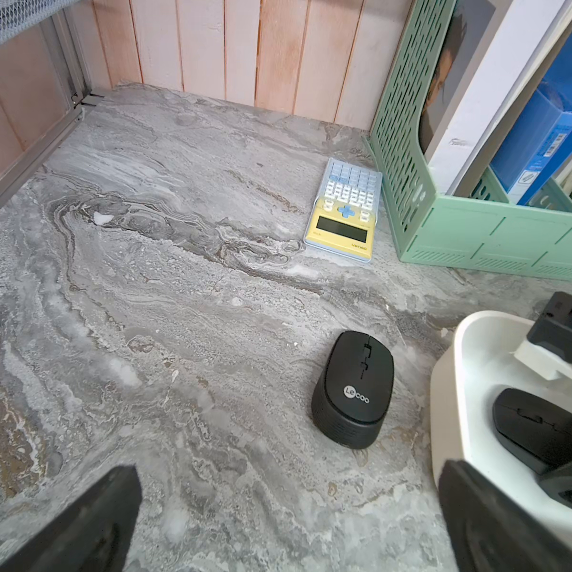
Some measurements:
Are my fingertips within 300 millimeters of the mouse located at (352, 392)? Yes
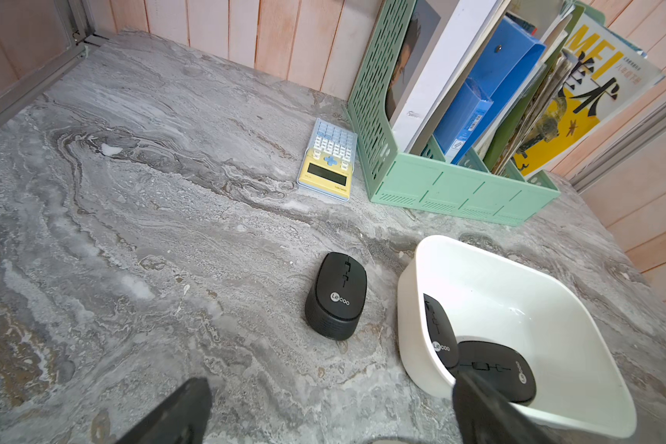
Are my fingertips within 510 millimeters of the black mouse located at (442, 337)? Yes
